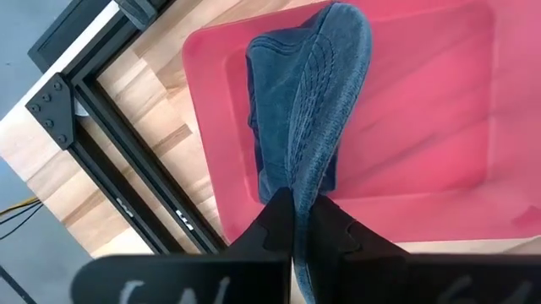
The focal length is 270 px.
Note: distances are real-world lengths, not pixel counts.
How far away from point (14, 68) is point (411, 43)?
1692 millimetres

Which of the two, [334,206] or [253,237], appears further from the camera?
[334,206]

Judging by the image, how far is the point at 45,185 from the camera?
1.139ft

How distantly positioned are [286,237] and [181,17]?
0.858 ft

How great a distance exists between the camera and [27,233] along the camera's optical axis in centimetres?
154.7

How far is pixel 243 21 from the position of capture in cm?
24.9

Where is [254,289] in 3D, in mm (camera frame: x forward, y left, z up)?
(35, 2, -17)

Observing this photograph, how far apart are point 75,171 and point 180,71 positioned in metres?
0.184

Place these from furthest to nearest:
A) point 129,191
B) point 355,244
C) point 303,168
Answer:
point 129,191 > point 303,168 > point 355,244

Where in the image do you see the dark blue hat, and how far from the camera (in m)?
(308, 110), 0.091 m

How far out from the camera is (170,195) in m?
0.304

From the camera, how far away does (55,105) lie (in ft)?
0.945

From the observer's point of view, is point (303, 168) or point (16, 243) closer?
point (303, 168)

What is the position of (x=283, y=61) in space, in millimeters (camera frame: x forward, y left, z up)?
(114, -5, 39)

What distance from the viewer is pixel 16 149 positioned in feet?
1.106

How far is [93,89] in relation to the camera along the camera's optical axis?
286mm

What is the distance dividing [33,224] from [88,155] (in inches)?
67.02

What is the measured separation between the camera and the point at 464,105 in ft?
0.799
